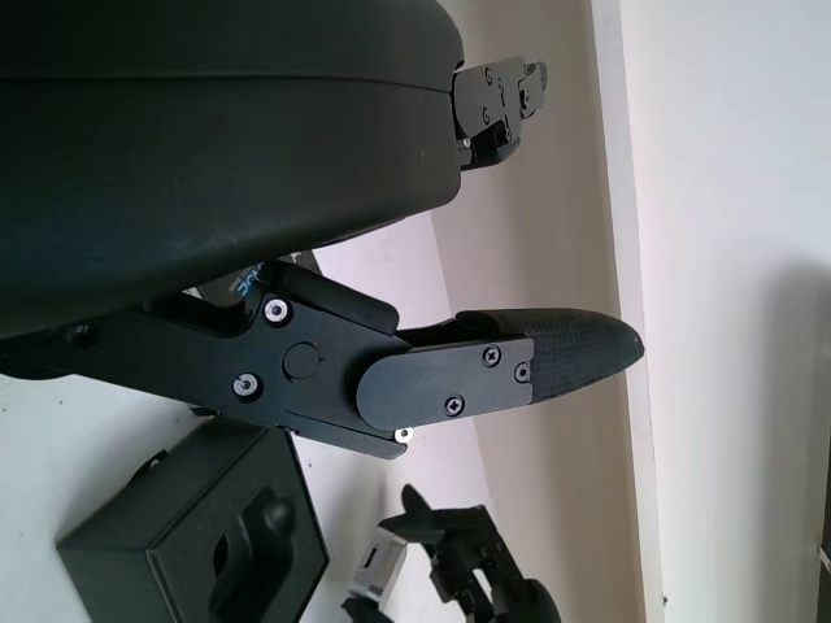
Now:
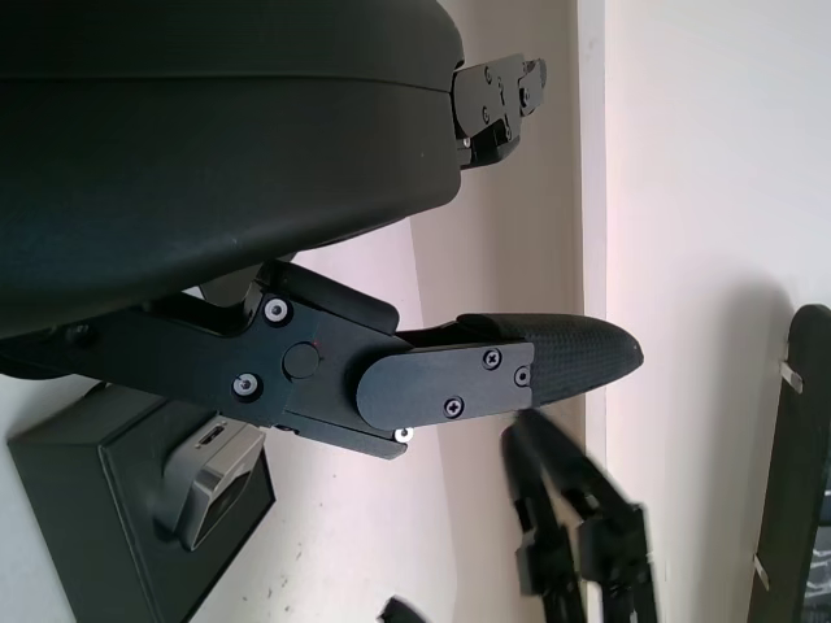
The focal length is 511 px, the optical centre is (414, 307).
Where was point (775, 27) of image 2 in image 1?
out of view
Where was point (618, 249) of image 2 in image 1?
[649, 244]
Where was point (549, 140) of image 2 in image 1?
[569, 140]
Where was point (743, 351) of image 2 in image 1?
[789, 337]
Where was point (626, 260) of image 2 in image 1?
[658, 254]
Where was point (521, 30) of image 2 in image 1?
[530, 29]
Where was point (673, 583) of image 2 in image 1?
[732, 579]
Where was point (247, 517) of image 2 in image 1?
[302, 585]
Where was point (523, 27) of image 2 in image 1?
[532, 26]
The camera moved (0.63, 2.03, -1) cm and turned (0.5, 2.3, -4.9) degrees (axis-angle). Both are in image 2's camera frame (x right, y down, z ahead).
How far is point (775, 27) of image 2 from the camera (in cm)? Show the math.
In image 1: out of view, so can't triangulate
Estimated depth: about 43.3 cm
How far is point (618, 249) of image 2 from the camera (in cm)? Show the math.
In image 1: (649, 244)
Lens distortion: small
Without the rotation = (649, 244) rotated by (-0.5, -2.3, 4.9) degrees = (629, 269)
Shift in y = 269 - 249 = 20 px
Pixels from centre = 269 - 307 = -38 px
Depth = (focal length * move down - pixels from centre * move ahead) / shift = (511 * 2.03 - (-38) * (-1)) / 20 = (1037.33 - 38) / 20 = 999.33 / 20 = 50.0 cm
